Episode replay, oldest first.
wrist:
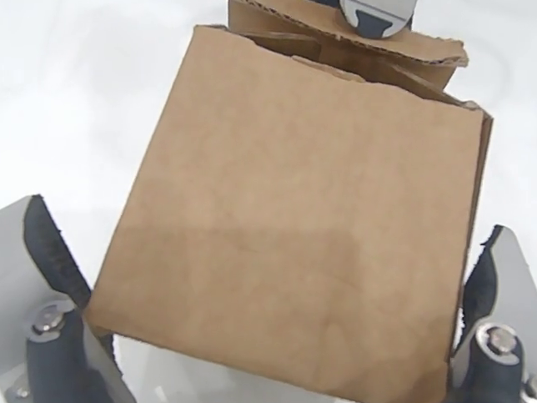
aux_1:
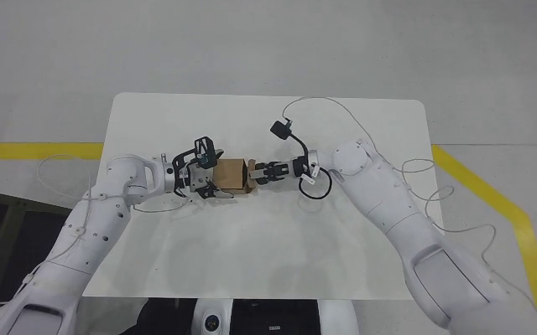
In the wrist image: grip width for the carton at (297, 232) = 8.0 cm
